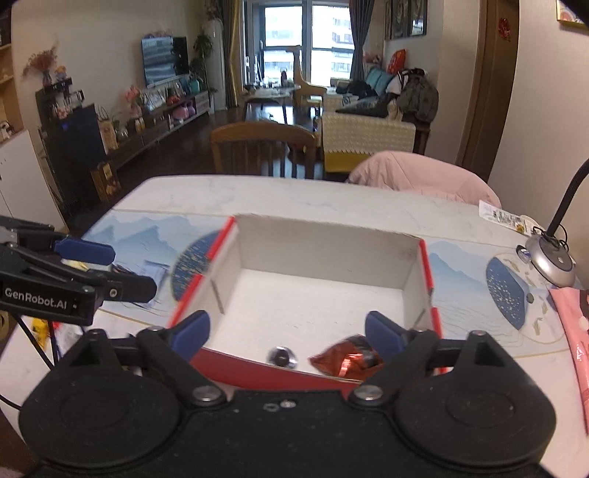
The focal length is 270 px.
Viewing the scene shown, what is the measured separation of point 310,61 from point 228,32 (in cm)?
158.4

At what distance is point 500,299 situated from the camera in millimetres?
395

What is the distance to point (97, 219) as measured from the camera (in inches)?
74.47

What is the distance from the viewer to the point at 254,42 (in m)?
3.895

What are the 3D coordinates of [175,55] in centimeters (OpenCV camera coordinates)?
(-173.7, -296.6, 312.4)

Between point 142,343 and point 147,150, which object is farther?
point 147,150

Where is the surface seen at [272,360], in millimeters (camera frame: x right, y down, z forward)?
(-23, 143, 336)

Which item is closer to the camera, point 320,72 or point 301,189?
point 301,189

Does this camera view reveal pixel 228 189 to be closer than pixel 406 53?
Yes

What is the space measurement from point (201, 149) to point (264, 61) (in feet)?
8.590

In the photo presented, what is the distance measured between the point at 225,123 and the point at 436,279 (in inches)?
157.03

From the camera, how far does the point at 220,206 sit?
615mm

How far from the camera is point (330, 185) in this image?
682 millimetres

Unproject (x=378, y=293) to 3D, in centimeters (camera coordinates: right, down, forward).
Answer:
(14.2, 7.0, 41.9)

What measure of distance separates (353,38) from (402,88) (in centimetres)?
291.9

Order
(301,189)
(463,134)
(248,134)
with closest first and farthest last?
(301,189) → (248,134) → (463,134)

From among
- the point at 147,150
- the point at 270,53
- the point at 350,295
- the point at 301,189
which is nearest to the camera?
the point at 350,295

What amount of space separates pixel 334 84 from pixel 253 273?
465.6cm

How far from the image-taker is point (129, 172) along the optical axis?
99.97 inches

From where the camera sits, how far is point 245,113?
348.8 centimetres

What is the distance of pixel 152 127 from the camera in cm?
276.4

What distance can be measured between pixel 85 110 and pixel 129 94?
1076 millimetres

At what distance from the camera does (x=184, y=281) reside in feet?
1.455
